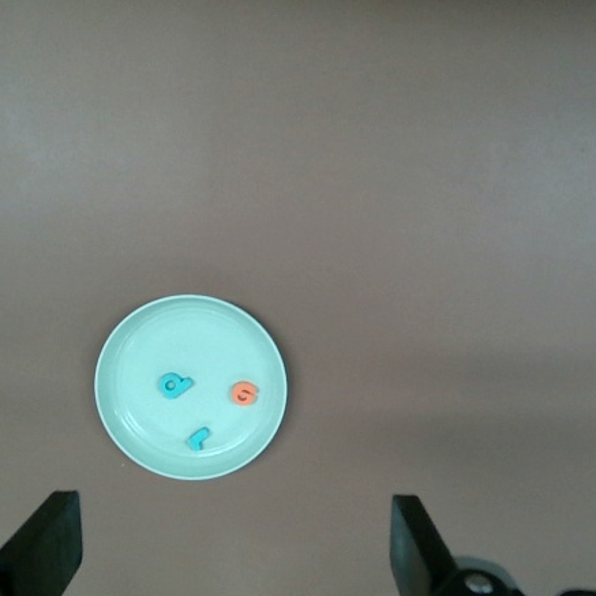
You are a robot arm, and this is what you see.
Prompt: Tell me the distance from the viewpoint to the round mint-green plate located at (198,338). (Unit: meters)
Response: 0.556 meters

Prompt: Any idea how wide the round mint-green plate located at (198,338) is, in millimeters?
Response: 198 millimeters

